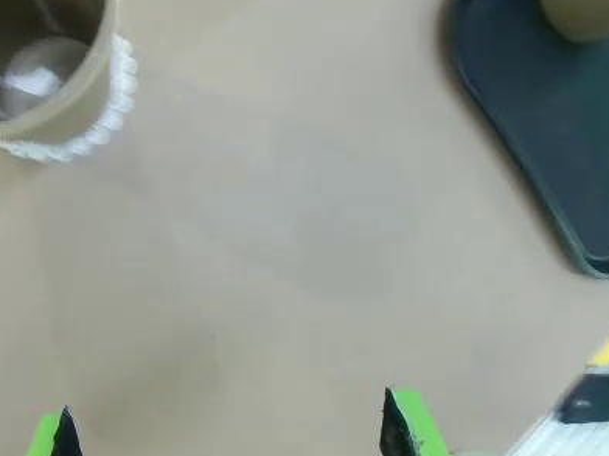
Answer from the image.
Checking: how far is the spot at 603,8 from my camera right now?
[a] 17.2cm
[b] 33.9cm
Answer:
b
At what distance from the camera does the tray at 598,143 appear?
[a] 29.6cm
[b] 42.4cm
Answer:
b
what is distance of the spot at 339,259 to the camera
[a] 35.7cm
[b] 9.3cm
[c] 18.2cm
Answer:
a
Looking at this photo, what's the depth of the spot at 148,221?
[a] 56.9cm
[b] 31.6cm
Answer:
b
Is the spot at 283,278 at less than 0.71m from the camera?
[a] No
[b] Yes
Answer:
b
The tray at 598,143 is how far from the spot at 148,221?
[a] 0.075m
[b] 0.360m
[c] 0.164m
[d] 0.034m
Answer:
b
